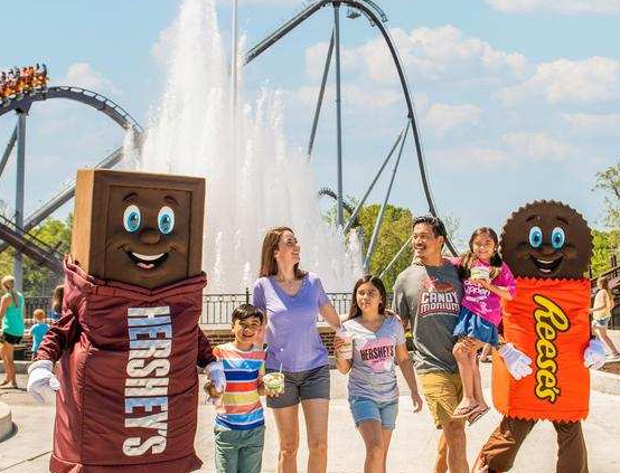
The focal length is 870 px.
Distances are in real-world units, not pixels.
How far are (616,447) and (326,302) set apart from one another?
12.0ft

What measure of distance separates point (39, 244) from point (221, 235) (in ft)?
50.4

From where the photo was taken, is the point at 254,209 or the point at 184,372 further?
the point at 254,209

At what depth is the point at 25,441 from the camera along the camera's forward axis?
26.0 feet

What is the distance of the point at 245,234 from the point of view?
21707mm

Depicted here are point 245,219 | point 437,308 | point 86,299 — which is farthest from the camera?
point 245,219

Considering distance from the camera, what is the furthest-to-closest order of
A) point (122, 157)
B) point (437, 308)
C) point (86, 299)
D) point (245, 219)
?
point (122, 157) → point (245, 219) → point (437, 308) → point (86, 299)

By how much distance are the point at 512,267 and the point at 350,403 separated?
4.62 feet

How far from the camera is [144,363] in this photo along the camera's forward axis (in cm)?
430

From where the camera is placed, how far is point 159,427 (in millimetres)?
4314

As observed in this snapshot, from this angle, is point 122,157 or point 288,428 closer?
point 288,428

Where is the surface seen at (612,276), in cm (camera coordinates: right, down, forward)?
(930, 124, 2697)

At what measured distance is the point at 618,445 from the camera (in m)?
7.51

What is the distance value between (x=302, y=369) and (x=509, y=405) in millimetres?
1498

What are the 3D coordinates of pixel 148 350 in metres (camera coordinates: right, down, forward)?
(-0.81, 0.57, 4.31)

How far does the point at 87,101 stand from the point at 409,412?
29.8 metres

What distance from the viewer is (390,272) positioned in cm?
5142

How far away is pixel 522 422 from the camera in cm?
555

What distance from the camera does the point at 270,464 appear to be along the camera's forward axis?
6901 millimetres

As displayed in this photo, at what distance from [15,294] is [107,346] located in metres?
8.29

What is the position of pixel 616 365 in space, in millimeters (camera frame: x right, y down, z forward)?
(4337, 1826, 12447)

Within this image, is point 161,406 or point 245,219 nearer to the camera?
point 161,406

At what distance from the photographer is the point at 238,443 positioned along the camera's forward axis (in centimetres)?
462
